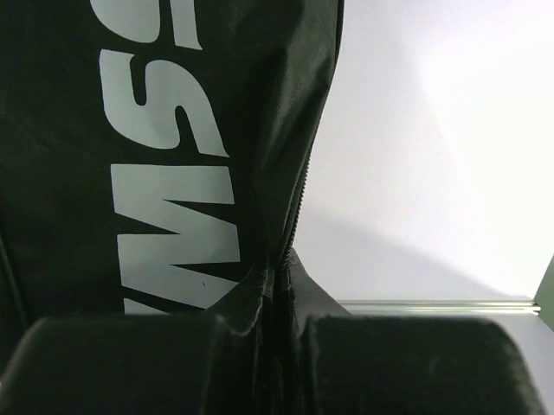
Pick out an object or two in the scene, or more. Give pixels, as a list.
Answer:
- bag [131,130]

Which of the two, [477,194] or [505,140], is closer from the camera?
[505,140]

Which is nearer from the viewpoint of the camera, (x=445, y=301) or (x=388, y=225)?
(x=388, y=225)

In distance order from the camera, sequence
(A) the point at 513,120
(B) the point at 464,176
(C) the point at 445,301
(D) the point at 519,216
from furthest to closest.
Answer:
1. (C) the point at 445,301
2. (D) the point at 519,216
3. (B) the point at 464,176
4. (A) the point at 513,120

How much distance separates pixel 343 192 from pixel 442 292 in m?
0.452

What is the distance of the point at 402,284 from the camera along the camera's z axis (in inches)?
37.04

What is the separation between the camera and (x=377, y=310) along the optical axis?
953 millimetres

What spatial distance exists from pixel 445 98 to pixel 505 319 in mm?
654

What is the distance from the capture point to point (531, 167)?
2.472ft

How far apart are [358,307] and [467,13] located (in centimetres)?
73.0

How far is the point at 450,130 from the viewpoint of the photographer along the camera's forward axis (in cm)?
71.0

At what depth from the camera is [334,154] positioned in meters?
0.738

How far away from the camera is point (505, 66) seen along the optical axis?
641 mm

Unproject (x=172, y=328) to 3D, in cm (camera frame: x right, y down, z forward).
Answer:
(-1.1, 1.2, 3.4)

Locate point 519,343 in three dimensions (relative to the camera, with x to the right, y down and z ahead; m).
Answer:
(0.608, 0.337, 0.852)

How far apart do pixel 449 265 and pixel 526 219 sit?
0.214 meters

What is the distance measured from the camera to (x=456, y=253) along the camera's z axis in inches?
34.76

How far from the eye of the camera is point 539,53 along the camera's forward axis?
630mm
